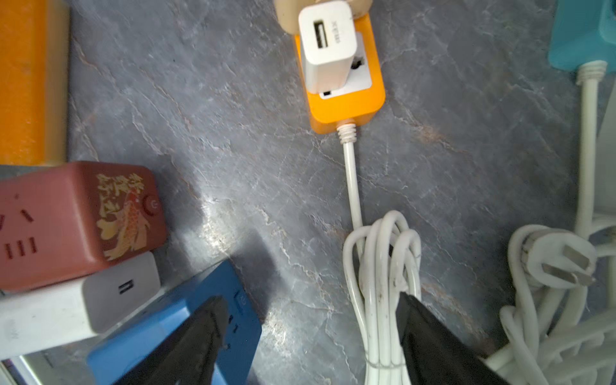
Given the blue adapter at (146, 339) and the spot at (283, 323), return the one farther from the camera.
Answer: The spot at (283, 323)
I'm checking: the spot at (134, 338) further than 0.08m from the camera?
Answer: Yes
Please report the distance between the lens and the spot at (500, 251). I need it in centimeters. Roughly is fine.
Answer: 17cm
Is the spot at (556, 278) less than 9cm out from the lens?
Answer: No
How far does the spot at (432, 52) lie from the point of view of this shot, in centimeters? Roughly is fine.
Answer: 16cm
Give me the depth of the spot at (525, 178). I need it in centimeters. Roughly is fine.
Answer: 17cm
